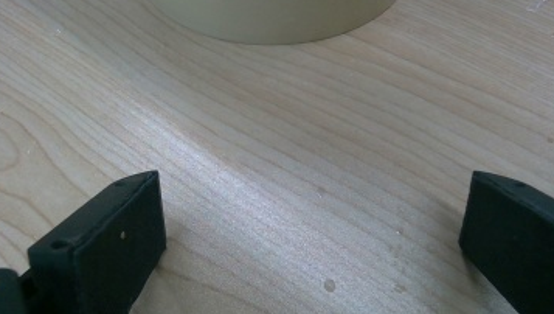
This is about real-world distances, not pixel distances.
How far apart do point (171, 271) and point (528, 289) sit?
0.086m

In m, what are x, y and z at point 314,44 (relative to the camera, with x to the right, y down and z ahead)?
(0.015, -0.045, 0.137)

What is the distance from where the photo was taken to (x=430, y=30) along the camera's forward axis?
0.141 metres

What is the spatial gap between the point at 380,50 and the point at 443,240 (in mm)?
77

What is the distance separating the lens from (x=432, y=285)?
0.302 ft

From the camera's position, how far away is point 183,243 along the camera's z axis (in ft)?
0.325

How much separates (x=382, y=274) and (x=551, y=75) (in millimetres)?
106

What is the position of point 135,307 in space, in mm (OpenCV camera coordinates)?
(-38, 41, 91)

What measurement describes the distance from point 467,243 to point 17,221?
0.432ft

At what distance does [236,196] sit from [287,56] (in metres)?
0.062

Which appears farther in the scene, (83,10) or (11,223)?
(83,10)

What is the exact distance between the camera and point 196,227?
10.1cm

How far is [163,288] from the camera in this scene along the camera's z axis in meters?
0.093

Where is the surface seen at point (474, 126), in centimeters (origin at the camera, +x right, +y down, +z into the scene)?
(6.9, -1.1, 11.7)

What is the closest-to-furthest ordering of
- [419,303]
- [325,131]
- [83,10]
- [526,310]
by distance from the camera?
[526,310]
[419,303]
[325,131]
[83,10]

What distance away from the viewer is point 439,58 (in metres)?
0.133

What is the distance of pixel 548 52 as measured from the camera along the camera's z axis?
13.3 cm

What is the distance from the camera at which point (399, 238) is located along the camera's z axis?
0.099 meters

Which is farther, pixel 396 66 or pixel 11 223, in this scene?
pixel 396 66

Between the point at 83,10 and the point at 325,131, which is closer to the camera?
the point at 325,131

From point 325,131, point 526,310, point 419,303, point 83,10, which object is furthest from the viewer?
point 83,10

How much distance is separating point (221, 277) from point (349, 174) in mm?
50

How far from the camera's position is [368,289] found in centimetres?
9.2
